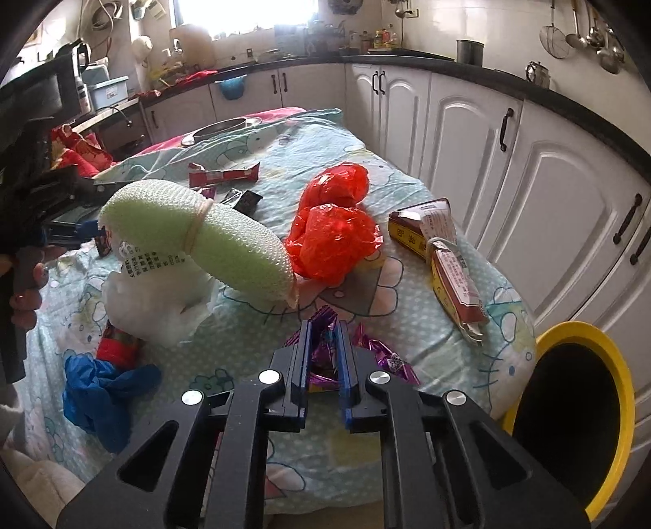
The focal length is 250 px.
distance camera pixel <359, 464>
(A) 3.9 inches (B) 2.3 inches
(A) 3.9 inches

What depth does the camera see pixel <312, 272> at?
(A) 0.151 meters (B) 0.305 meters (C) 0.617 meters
(A) 0.151 meters

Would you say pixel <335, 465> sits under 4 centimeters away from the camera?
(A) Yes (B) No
(B) No

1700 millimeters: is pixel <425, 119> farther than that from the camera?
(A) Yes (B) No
(B) No

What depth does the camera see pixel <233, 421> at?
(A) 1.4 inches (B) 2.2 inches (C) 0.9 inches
(B) 2.2 inches

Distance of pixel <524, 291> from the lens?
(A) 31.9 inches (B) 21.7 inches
(B) 21.7 inches

